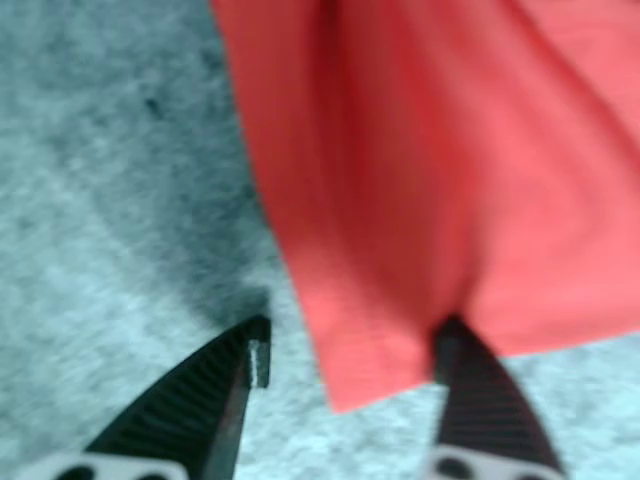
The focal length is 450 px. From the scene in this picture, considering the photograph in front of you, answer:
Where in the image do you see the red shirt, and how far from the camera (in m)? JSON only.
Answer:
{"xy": [420, 180], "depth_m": 0.103}

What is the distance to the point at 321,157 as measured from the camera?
10.1cm

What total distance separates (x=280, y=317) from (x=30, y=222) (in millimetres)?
61

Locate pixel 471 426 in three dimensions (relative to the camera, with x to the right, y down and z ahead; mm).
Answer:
(27, 35, 84)

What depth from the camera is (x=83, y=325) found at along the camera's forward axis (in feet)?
0.363

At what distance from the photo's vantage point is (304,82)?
0.313 feet

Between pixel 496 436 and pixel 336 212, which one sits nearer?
pixel 496 436

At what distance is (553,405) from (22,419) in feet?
0.471

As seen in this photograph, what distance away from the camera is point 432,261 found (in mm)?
109

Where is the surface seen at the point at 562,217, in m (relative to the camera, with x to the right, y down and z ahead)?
(0.056, -0.005, 0.108)

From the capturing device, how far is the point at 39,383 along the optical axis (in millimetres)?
115

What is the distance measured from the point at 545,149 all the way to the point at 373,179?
0.039m

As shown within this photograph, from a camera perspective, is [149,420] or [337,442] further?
[337,442]

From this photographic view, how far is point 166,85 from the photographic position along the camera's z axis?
95 mm

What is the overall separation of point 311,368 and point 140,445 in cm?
4.9

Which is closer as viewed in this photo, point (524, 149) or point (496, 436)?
point (496, 436)

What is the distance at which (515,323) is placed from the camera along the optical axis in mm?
117

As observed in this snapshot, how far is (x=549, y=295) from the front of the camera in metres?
0.115
